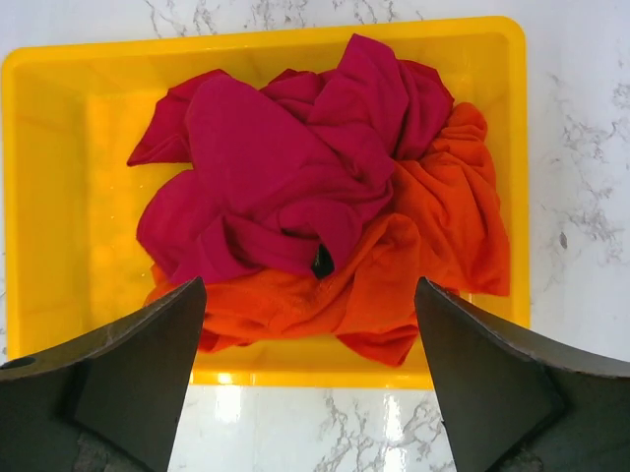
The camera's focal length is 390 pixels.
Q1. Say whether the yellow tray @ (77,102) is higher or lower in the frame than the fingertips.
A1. Higher

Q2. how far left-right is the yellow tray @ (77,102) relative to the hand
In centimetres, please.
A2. Left: 20.2 centimetres

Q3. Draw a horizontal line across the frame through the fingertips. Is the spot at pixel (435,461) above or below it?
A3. Below

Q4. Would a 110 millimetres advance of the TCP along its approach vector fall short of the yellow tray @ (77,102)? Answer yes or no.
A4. Yes

